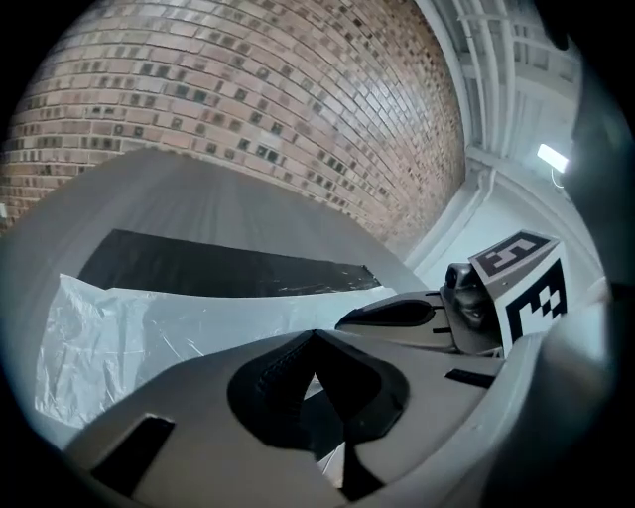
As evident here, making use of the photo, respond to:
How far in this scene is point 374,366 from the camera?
5.4cm

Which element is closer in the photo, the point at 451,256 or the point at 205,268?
the point at 205,268

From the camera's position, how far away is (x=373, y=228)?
1.328 meters

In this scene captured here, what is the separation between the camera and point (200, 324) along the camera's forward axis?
0.099 meters

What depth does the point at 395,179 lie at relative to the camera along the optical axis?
1.037m

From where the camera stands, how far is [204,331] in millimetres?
97

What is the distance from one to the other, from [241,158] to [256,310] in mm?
648

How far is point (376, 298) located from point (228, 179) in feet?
1.766

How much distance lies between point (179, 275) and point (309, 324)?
0.149 m

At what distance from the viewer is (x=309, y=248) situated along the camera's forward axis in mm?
310

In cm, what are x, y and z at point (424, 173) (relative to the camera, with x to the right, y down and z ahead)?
(102.4, -75.5, 116.0)

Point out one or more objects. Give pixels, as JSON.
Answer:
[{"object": "plastic sheet", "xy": [149, 327]}, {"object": "brick wall", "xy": [248, 88]}]

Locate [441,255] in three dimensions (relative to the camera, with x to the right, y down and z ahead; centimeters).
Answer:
(199.1, 6.3, 201.0)

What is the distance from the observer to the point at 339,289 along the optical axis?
249mm

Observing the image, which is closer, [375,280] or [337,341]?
[337,341]

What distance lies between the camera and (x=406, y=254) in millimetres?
2322

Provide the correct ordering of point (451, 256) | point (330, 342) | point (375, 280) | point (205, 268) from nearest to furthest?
point (330, 342)
point (205, 268)
point (375, 280)
point (451, 256)

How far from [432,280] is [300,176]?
248.8cm
